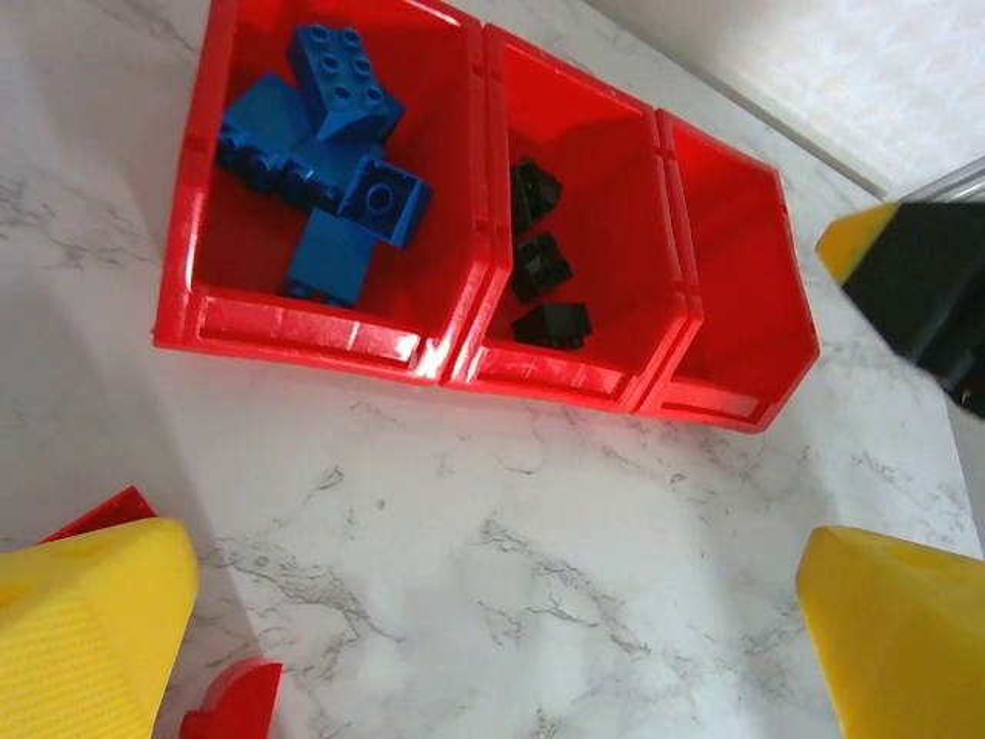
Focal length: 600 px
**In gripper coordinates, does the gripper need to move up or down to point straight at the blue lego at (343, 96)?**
up

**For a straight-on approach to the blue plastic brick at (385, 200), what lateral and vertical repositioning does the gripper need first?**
5.4 centimetres to the left and 0.2 centimetres up

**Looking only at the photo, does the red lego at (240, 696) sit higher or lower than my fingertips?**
lower

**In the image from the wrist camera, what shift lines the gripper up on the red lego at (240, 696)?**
8.7 centimetres to the left and 12.5 centimetres down

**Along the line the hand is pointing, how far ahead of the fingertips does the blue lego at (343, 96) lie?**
22.8 centimetres

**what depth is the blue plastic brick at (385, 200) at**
28.0 centimetres

